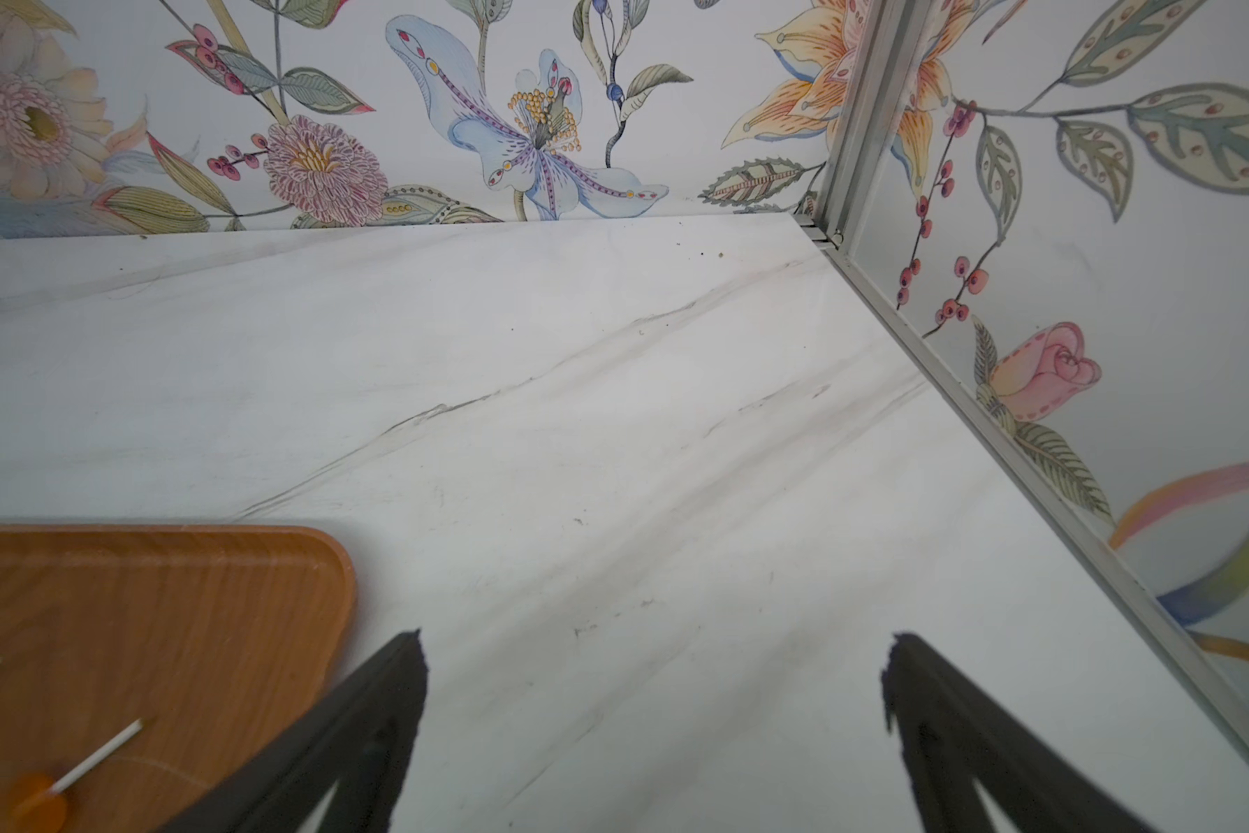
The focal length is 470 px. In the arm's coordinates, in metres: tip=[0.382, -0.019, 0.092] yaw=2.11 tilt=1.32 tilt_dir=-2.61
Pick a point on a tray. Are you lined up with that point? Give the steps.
Tray: at (174, 627)
Where the gripper would land if lowered vertically: (646, 780)
Error right in the picture ~ -0.171 m
Error up in the picture ~ 0.037 m
Picture right, in the arm's axes = (cos(yaw), sin(yaw)) = (cos(2.11), sin(2.11)) = (-0.513, 0.858)
Picture up, in the arm's axes = (-sin(yaw), cos(yaw)) = (-0.858, -0.513)
Move = error right * picture right + error up * picture up = -0.171 * (-0.513, 0.858) + 0.037 * (-0.858, -0.513) = (0.056, -0.166) m
Target = tip + move = (0.382, -0.019) + (0.056, -0.166) = (0.438, -0.185) m
Length of the move = sqrt(0.056**2 + (-0.166)**2) = 0.175 m
Lined up (within 0.02 m)? 0.175 >= 0.02, so no
